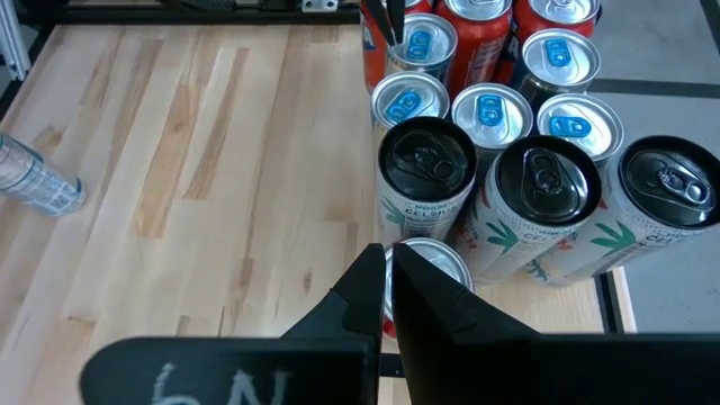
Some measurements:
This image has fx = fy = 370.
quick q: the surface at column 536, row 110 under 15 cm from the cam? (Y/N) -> N
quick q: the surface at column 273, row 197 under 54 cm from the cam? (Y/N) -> Y
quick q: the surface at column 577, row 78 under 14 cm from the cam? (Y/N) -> N
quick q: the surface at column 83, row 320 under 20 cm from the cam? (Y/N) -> N
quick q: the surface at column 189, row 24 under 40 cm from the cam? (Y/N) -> N
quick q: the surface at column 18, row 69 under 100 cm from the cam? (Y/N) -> Y
